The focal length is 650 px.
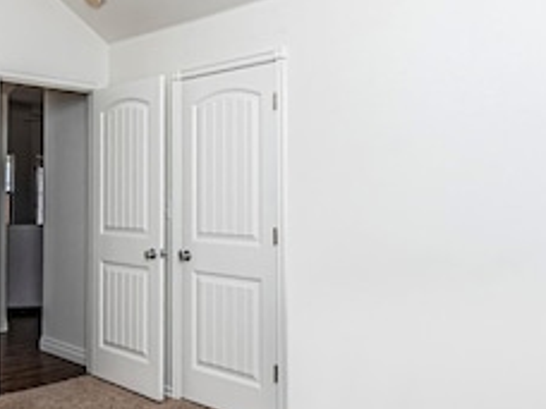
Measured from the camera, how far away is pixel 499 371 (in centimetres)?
284

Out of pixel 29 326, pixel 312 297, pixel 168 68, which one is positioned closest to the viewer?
pixel 312 297

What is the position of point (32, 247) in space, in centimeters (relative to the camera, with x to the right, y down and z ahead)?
(-257, 46, 663)

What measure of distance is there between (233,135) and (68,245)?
1934mm

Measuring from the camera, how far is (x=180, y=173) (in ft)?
13.2

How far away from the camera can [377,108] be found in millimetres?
3169

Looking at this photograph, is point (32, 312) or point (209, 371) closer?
point (209, 371)

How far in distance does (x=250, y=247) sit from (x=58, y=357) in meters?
2.26

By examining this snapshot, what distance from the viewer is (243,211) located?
372 centimetres

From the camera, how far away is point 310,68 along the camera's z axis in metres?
3.41

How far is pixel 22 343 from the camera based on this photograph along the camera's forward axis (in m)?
5.41

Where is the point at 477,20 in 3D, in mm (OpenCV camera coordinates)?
(825, -773, 2856)

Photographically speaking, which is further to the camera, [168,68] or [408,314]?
[168,68]

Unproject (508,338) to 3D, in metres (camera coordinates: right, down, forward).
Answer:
(0.91, 0.53, 2.81)

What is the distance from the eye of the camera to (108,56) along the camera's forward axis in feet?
14.9

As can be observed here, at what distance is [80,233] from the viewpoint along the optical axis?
4.81 meters

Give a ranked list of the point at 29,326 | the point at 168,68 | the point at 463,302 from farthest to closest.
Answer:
the point at 29,326, the point at 168,68, the point at 463,302

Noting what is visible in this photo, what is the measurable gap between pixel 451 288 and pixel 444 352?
284 mm

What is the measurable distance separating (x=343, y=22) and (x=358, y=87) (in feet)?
1.11

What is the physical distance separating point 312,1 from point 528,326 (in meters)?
1.82

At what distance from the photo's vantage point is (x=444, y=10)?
295 cm

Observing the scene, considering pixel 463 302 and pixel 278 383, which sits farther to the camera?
pixel 278 383

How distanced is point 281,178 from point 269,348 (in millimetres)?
922
